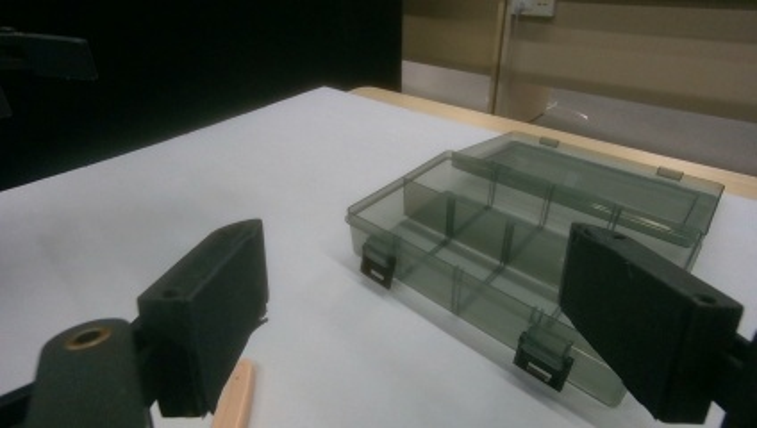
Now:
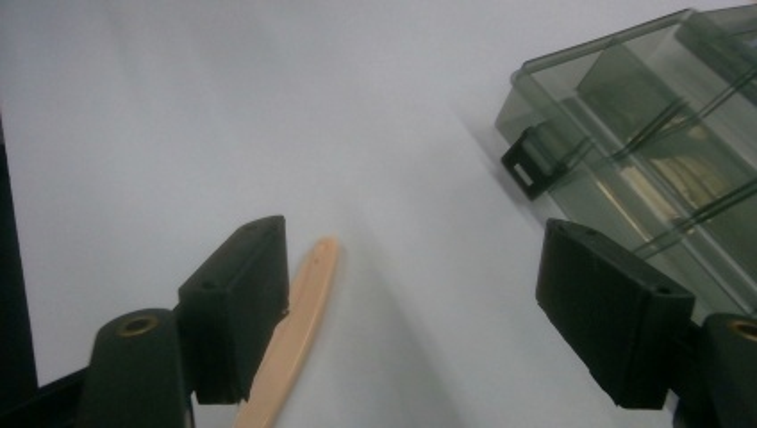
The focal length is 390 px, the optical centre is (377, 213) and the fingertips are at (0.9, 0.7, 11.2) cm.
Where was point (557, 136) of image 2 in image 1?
[379, 241]
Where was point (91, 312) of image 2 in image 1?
out of view
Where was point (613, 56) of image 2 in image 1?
[413, 189]
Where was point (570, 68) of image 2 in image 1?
[387, 203]
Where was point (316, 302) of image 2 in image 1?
[240, 404]
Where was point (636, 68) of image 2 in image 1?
[435, 192]
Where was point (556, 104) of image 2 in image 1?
[381, 228]
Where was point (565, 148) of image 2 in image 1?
[386, 246]
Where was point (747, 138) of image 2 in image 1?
[521, 207]
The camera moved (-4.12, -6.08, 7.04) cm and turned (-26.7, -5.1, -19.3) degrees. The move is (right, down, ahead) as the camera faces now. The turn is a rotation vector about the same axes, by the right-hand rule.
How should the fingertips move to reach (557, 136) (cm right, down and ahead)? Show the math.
Match in image 1: (379, 241)
Lens distortion: small
With the camera's turn undone = (379, 241) rotated by (26.7, 5.1, 19.3) degrees = (438, 59)
Parallax in x = 438 - 557 = -119 px
Pixels from centre = 438 - 377 = 61 px
Depth = (focal length * move right - pixels from centre * move ahead) / parallax = (390 * (-4.12) - 61 * 7.04) / (-119) = (-1606.8 - 429.44) / (-119) = -2036.24 / (-119) = 17.1 cm
Right of the camera = (x - centre x) * depth / focal length = (557 - 377) * 17.1 / 390 = 7.9 cm
Down from the camera = (y - centre y) * depth / focal length = (136 - 213) * 17.1 / 390 = -3.4 cm
From the fingertips = (right, down, depth) - fingertips = (7.9, -3.4, 17.1) - (0.9, 0.7, 11.2) = (7.0, -4.1, 5.9) cm
Between the fingers? no
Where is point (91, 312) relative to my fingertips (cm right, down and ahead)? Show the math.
Match in image 1: out of view, so can't triangulate
Estimated depth ~ 14.9 cm
Right of the camera ~ -11.1 cm
Down from the camera ~ 3.8 cm
From the fingertips = (right, down, depth) - fingertips = (-11.1, 3.8, 14.9) - (0.9, 0.7, 11.2) = (-12.0, 3.1, 3.7) cm
Between the fingers? no
